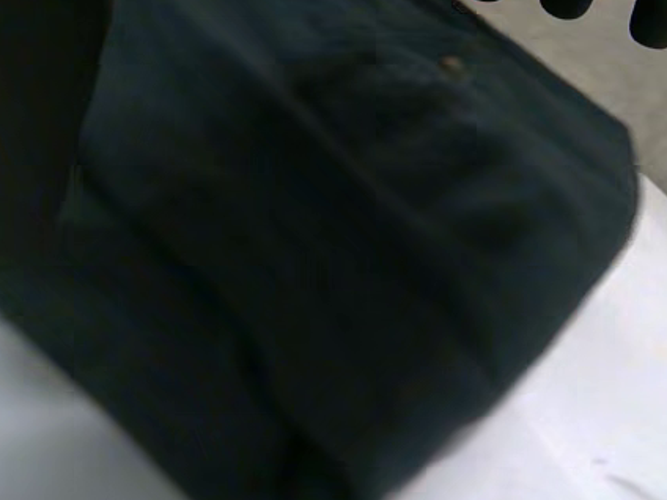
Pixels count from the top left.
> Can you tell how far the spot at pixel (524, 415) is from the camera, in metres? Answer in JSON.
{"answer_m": 0.21}
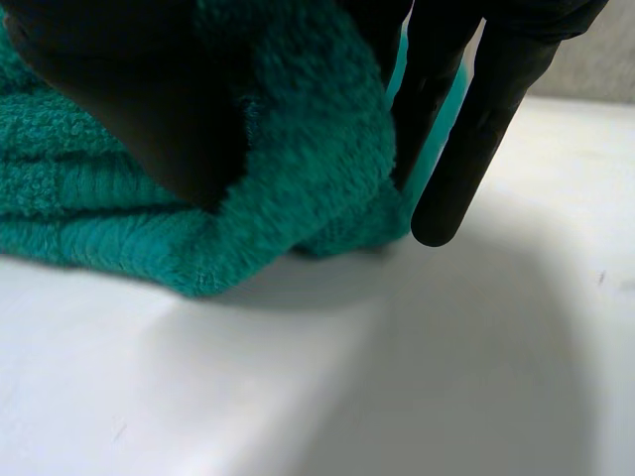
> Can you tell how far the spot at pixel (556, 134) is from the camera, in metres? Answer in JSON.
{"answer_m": 0.31}
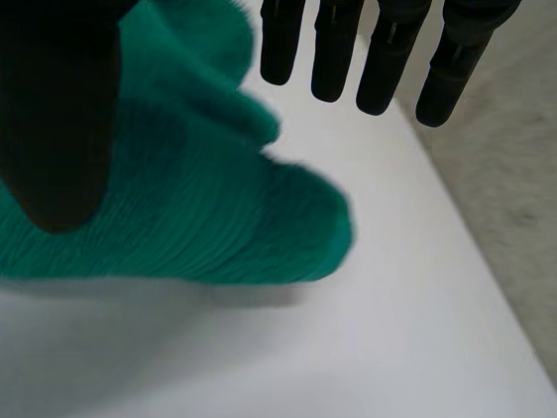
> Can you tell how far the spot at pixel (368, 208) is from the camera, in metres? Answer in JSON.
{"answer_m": 0.38}
